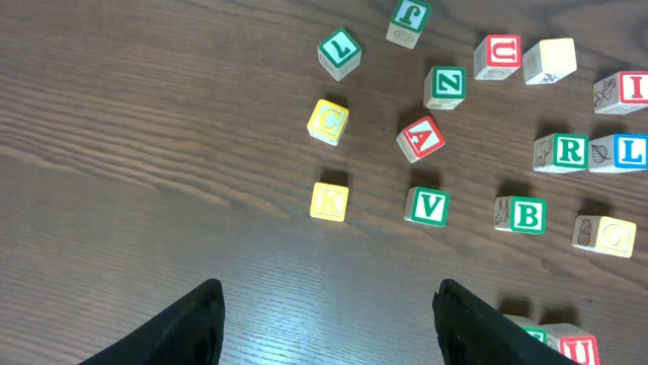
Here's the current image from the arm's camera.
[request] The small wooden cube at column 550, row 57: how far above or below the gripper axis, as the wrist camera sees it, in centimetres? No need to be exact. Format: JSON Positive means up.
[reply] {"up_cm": 4}
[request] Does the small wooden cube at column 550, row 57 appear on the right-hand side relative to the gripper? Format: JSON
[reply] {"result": true}
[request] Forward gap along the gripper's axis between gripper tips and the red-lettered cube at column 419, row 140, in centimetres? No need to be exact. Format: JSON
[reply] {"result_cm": 20}
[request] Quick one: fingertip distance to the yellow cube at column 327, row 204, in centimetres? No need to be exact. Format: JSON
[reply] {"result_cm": 19}
